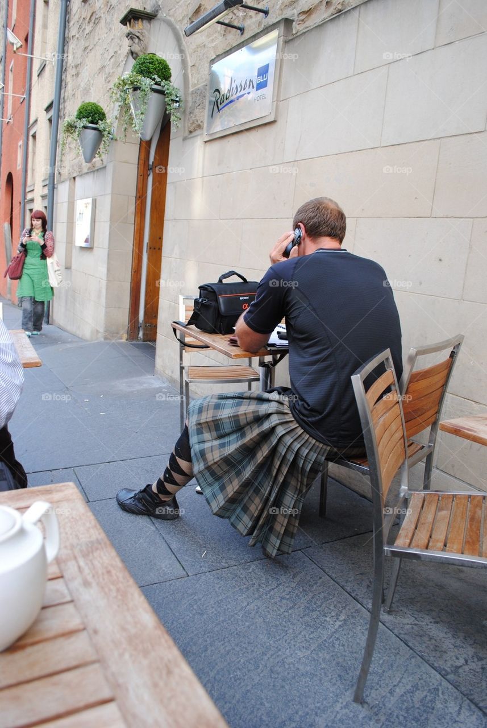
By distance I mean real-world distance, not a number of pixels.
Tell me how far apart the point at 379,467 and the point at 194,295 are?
3.36 m

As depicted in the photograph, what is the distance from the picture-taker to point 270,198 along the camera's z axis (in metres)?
3.92

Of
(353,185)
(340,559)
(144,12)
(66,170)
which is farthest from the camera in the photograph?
(66,170)

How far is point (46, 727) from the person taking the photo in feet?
1.99

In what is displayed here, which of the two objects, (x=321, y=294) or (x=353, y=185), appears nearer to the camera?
(x=321, y=294)

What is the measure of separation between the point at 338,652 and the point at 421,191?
2.07m

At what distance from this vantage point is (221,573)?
89.9 inches

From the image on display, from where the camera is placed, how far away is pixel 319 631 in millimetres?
1954

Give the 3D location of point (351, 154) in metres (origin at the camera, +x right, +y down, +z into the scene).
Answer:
(0.61, -1.18, 3.13)

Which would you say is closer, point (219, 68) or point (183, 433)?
point (183, 433)

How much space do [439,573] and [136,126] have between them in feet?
16.7

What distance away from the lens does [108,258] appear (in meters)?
7.44

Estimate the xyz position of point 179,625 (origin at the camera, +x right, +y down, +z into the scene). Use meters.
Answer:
(-0.22, 0.92, 1.95)

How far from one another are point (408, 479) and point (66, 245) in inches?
330

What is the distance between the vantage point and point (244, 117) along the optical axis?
417 centimetres

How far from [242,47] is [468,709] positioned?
427 cm

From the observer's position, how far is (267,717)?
1.57m

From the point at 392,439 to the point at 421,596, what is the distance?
2.51 ft

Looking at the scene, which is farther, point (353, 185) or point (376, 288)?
point (353, 185)

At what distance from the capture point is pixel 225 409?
7.52 feet

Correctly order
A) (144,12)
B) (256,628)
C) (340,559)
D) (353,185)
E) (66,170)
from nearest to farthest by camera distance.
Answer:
1. (256,628)
2. (340,559)
3. (353,185)
4. (144,12)
5. (66,170)

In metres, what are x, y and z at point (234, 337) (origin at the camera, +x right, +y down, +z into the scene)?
(-0.04, -0.14, 2.83)

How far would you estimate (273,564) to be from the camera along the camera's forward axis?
7.79 feet
